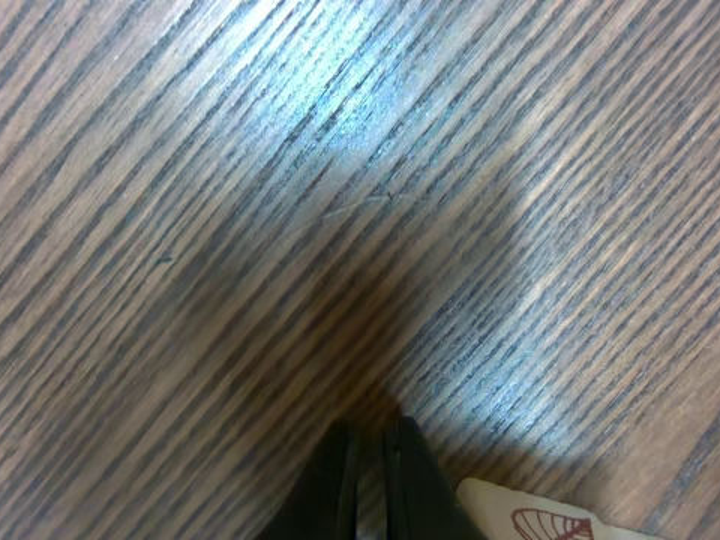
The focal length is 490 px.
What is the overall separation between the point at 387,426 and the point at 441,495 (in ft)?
0.111

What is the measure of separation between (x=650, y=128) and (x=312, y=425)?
0.087 m

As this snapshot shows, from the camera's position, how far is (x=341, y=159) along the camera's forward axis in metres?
0.091

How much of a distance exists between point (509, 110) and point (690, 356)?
0.201ft

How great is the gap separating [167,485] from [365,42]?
94 millimetres

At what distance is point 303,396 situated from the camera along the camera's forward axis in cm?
9.6

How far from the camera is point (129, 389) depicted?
0.315 ft

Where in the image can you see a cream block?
(531, 521)

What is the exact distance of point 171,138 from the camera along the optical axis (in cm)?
9.0

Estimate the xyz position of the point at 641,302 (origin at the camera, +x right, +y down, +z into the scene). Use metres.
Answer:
(0.056, 0.006, 0.095)

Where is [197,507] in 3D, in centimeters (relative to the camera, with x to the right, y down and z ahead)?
(-3.3, 4.8, 9.9)

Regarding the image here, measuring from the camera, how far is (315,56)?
0.290 ft

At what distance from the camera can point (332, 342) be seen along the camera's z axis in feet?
0.312

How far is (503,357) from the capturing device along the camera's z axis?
96mm

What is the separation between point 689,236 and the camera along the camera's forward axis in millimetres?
93
